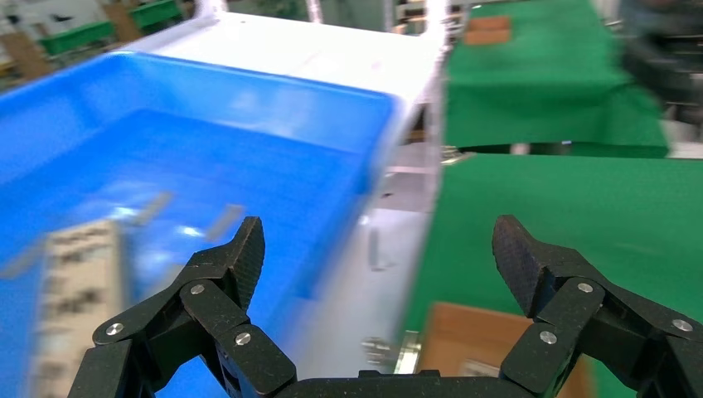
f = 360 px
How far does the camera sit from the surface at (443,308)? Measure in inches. 19
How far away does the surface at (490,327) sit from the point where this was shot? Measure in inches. 19
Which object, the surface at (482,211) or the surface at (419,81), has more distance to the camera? surface at (482,211)
